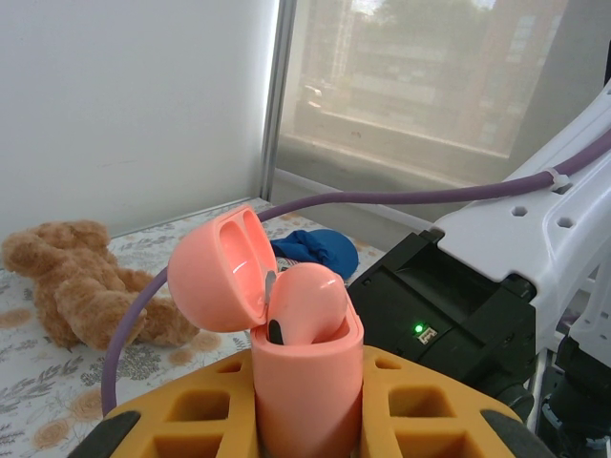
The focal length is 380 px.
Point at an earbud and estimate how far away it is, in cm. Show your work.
Location: (308, 298)
Edge pixels: (268, 304), (347, 304)
Size in the image = 347 − 268 = 79 px
Real size ≈ 1.5 cm
Distance = focal length × real size ÷ size in the image = 380 × 1.5 ÷ 79 = 7.2 cm
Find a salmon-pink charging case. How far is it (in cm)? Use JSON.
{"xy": [308, 384], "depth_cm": 6.2}
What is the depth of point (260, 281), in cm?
8.2
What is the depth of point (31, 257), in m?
0.427
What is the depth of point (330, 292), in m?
0.068
